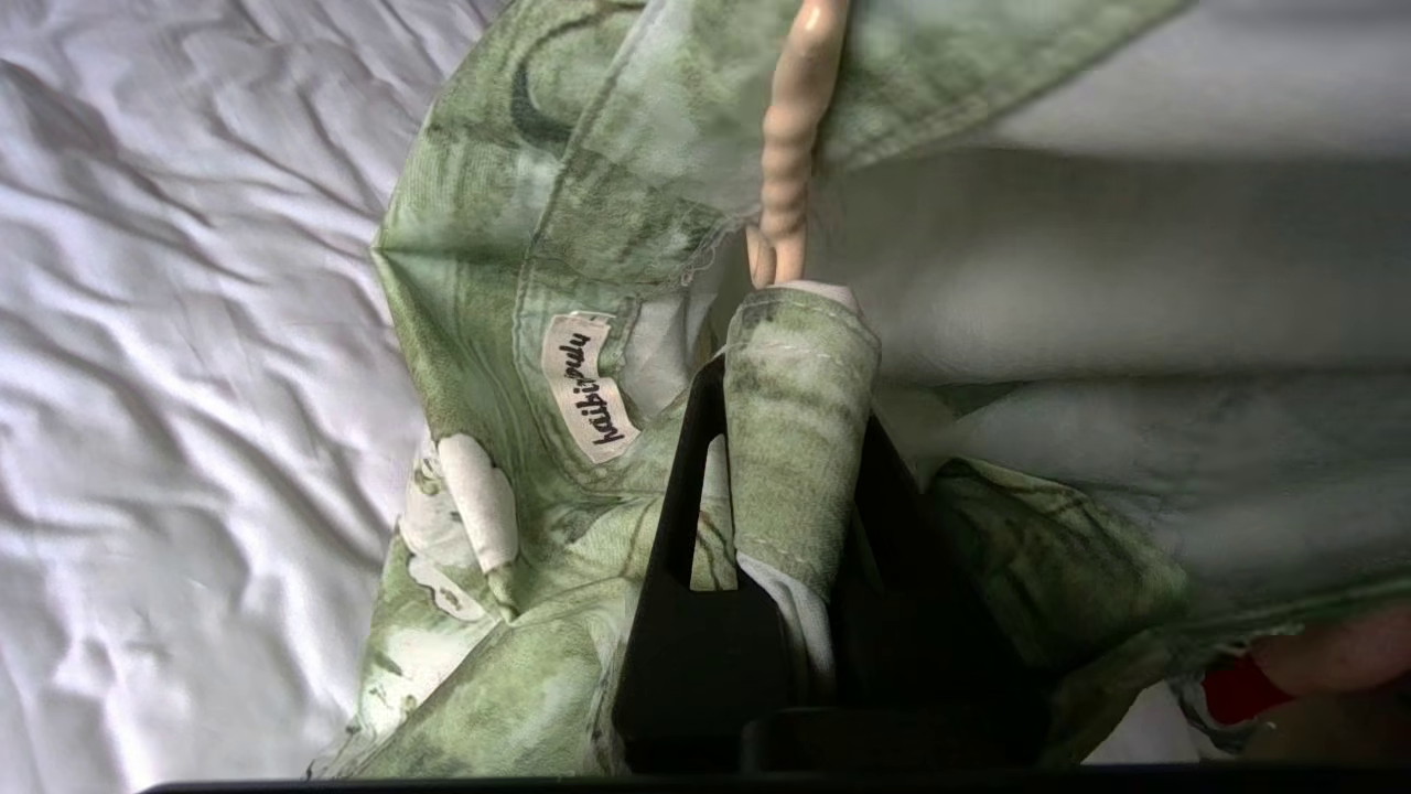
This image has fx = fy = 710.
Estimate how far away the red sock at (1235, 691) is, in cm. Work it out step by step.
True span: about 10.2 cm
Opposite edges: (1206, 704), (1267, 678)
Span in the image = sqrt((1267 - 1206)^2 + (704 - 678)^2) = 66 px
Distance from the camera = focal length * true span / span in the image = 710 * 10.2 / 66 = 109.7 cm
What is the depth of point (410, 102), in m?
0.574
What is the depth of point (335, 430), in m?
0.384
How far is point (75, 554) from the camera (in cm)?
30.4
